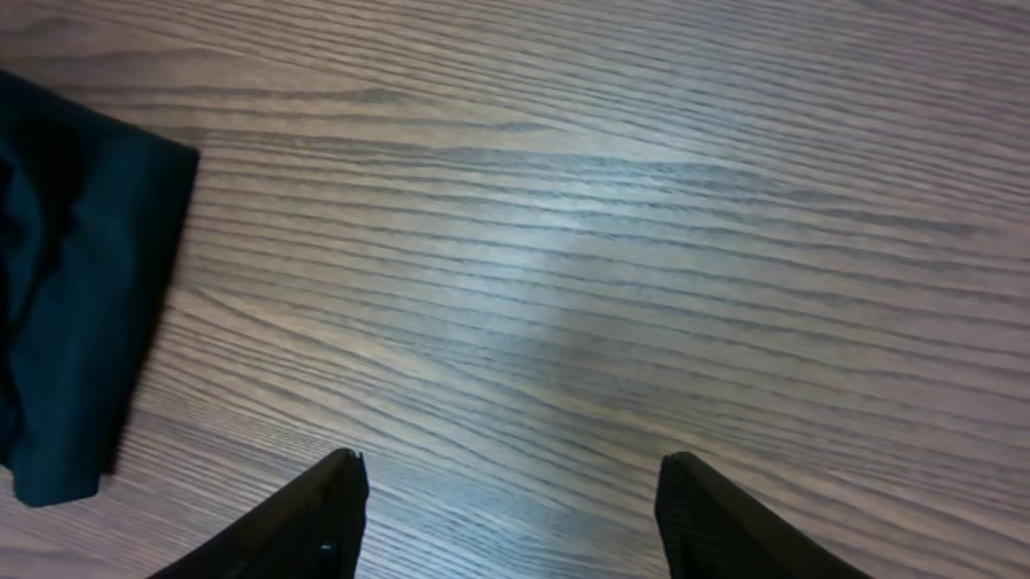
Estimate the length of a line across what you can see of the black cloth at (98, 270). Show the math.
Actual span: about 18.7 cm
Opposite edges: (98, 114), (98, 476)
Span in pixels = 476 - 114 = 362 px
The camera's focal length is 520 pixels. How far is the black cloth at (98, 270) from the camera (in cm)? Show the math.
Distance from the camera = focal length * actual span / span in pixels = 520 * 18.7 / 362 = 26.9 cm
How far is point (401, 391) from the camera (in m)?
0.26
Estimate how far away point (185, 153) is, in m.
0.26
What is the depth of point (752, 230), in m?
0.23
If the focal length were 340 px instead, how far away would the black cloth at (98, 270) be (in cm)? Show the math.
Distance from the camera = focal length * actual span / span in pixels = 340 * 18.7 / 362 = 17.6 cm
